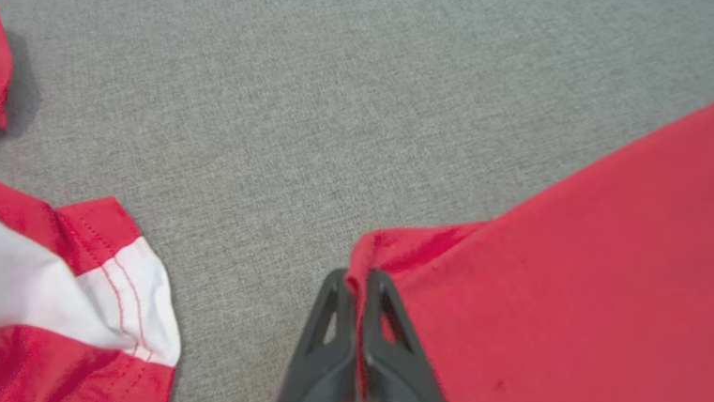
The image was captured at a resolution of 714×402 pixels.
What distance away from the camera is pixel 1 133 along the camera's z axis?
0.606 ft

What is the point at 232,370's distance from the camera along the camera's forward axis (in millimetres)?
137

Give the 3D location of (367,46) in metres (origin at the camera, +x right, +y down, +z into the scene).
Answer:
(0.005, -0.067, 0.209)

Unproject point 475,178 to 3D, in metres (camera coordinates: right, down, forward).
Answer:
(0.044, -0.008, 0.172)

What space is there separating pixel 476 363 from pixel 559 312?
0.112ft

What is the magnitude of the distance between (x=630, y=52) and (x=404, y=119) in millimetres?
113

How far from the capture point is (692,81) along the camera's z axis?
0.201m

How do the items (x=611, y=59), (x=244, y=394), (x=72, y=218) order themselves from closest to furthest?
(x=244, y=394) < (x=72, y=218) < (x=611, y=59)

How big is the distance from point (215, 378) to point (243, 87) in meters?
0.117

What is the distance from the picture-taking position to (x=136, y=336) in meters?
0.135

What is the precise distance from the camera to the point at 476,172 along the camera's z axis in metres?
0.174

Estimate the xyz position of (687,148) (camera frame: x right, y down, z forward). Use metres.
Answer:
(0.129, -0.021, 0.177)

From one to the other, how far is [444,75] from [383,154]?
50 mm

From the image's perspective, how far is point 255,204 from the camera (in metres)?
0.166

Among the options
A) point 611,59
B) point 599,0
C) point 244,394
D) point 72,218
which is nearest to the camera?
point 244,394

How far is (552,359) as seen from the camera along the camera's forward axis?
0.141m

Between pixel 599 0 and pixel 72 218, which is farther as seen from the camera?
pixel 599 0

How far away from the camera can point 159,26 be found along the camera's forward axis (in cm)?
21.9

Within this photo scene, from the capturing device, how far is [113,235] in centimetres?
15.3

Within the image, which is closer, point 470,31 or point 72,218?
point 72,218

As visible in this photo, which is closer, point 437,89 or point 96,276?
point 96,276

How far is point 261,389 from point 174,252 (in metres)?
0.056

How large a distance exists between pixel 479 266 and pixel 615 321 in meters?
0.049
